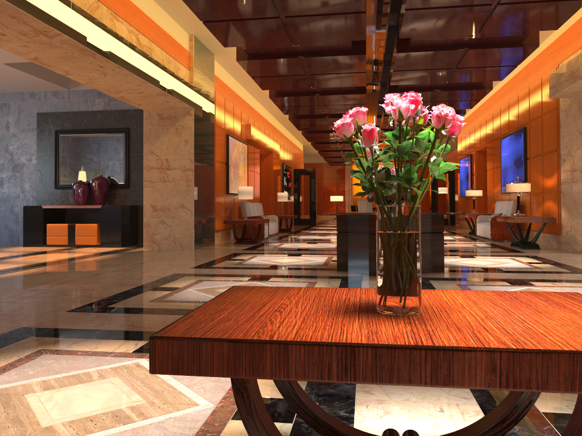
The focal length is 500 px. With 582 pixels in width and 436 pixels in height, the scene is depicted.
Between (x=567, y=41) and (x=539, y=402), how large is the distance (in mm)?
8776

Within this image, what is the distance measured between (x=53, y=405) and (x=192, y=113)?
26.7 feet

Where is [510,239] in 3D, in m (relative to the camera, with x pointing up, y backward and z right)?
(-0.94, -11.39, 4.97)

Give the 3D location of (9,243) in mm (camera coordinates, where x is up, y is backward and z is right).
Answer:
(-1036, -11488, -6424)

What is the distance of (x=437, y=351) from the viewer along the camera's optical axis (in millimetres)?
1022

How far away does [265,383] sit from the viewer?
2.34 meters

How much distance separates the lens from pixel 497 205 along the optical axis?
1282 cm

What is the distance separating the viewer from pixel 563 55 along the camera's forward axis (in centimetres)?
922

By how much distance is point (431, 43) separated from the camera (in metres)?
7.90

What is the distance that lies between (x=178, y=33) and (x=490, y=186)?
9.84 m

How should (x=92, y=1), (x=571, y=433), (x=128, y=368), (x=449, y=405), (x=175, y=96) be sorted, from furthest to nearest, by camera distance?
(x=175, y=96), (x=92, y=1), (x=128, y=368), (x=449, y=405), (x=571, y=433)

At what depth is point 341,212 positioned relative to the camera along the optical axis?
620 centimetres

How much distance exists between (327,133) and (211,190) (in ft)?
23.4

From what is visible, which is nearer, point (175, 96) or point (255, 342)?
point (255, 342)

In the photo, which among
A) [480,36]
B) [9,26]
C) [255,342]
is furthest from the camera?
[480,36]

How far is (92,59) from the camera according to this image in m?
6.52

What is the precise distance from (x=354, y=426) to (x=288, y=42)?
6.49m

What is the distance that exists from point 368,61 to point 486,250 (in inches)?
200

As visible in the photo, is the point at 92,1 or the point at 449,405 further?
the point at 92,1

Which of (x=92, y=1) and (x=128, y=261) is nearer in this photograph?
(x=92, y=1)

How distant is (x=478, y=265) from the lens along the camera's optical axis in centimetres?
687

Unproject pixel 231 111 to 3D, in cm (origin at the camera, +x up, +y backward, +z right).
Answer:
(218, -1270, -150)

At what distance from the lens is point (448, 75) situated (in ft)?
31.4
